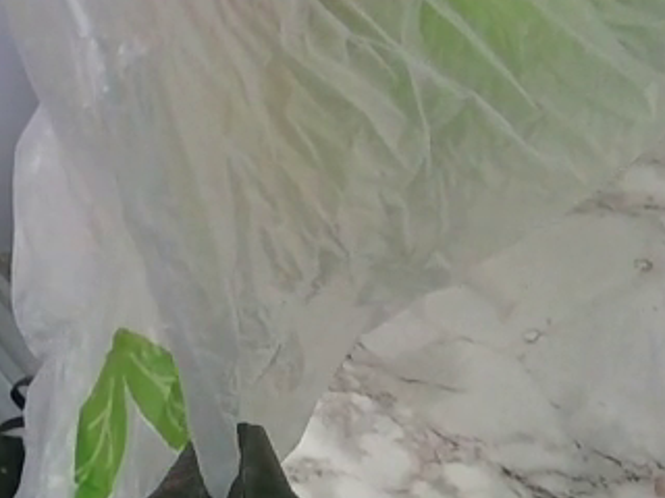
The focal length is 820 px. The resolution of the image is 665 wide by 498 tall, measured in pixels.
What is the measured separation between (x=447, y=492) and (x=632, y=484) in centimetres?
7.1

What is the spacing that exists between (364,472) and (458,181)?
0.455 ft

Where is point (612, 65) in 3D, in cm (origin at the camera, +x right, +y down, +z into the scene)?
(8.1, -5.3, 25.1)

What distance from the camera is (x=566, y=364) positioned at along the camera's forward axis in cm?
27.5

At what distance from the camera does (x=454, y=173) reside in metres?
0.25

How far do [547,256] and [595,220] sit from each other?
0.065 ft

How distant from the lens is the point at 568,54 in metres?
0.25

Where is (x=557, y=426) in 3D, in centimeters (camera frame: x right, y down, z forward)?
(7.5, 6.0, 27.4)

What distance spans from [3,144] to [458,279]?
440 millimetres

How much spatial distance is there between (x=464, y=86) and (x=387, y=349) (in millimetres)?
123

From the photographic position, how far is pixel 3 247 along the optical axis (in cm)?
64.4

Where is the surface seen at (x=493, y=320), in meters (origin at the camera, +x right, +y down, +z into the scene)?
(0.057, 0.026, 0.297)

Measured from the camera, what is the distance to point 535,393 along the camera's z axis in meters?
0.28

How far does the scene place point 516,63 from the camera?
0.25 meters

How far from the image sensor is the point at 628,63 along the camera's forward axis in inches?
9.87

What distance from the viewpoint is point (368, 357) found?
0.34 meters

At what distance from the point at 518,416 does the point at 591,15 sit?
130mm

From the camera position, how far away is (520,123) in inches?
9.95
